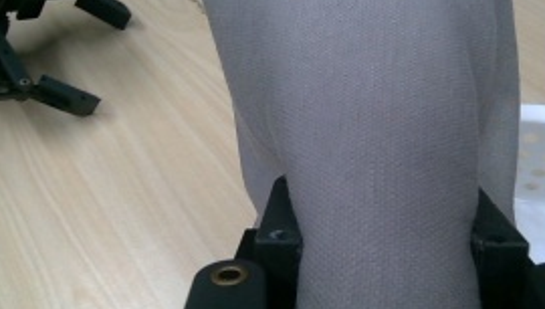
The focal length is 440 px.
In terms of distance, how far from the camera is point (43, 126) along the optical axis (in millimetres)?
365

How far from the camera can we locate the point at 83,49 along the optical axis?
40.7 centimetres

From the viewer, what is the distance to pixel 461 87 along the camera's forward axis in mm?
78

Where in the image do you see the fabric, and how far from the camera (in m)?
(376, 132), 0.076 m

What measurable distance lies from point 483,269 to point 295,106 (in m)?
0.045

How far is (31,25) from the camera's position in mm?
435

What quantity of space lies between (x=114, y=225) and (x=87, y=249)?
0.022 metres

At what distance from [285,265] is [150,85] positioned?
1.042 ft

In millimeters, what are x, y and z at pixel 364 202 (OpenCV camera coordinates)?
(16, 8, 74)

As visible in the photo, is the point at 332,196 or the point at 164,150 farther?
the point at 164,150

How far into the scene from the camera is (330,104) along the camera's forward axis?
8.0 cm

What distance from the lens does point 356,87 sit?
7.9 cm

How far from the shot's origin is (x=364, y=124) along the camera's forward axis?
0.077 m

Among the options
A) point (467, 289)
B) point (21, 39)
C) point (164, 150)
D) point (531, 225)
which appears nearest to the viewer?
point (467, 289)

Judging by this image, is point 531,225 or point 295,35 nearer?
point 295,35

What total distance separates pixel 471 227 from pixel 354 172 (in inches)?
0.98

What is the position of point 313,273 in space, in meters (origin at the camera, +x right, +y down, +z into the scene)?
(0.007, 0.021, 0.075)

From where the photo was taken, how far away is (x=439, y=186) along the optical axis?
7.5 centimetres
